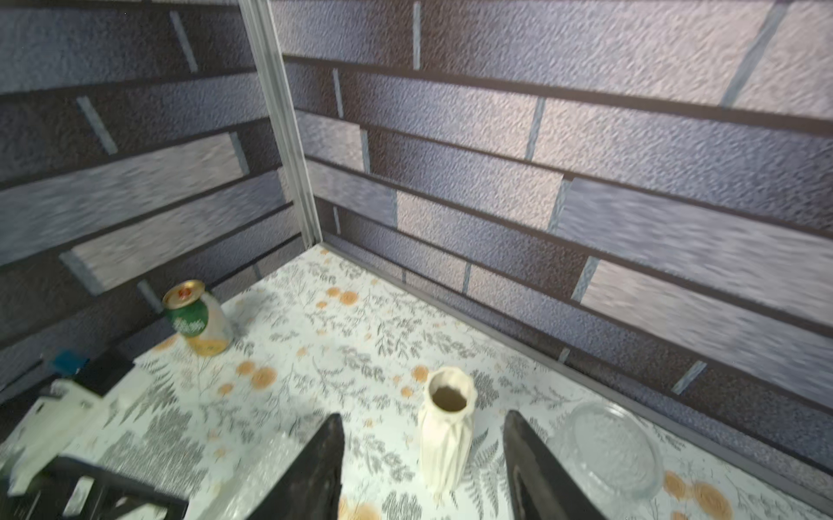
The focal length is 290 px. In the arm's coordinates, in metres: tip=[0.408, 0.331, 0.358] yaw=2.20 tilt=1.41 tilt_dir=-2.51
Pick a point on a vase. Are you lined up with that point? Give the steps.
Vase: pixel (444, 428)
Going straight down, the gripper lands: below the image
Offset right in the image ≈ 0.026 m
Offset up in the image ≈ 0.096 m
Image right, in the arm's axes = (cos(yaw), sin(yaw)) = (cos(2.20), sin(2.20)) = (-0.589, 0.808)
Image up, in the arm's axes = (-sin(yaw), cos(yaw)) = (-0.808, -0.589)
Move = offset right · image right + offset up · image up = 0.026 · (-0.589, 0.808) + 0.096 · (-0.808, -0.589) = (-0.093, -0.036) m
Goal = tip + move = (0.408, 0.331) + (-0.093, -0.036) = (0.315, 0.295) m
Length of the move = √((-0.093)² + (-0.036)²) = 0.100 m
Lined up (within 0.02 m)? 0.100 ≥ 0.02, so no
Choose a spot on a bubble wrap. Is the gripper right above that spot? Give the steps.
Bubble wrap: pixel (270, 459)
Going straight down, the gripper lands: below the image
Offset right in the image ≈ -0.193 m
Offset up in the image ≈ 0.122 m
Image right, in the arm's axes = (cos(yaw), sin(yaw)) = (cos(2.20), sin(2.20)) = (-0.589, 0.808)
Image up, in the arm's axes = (-sin(yaw), cos(yaw)) = (-0.808, -0.589)
Move = offset right · image right + offset up · image up = -0.193 · (-0.589, 0.808) + 0.122 · (-0.808, -0.589) = (0.015, -0.228) m
Goal = tip + move = (0.408, 0.331) + (0.015, -0.228) = (0.423, 0.103) m
Length of the move = √(0.015² + (-0.228)²) = 0.228 m
Lined up (within 0.02 m)? 0.228 ≥ 0.02, so no
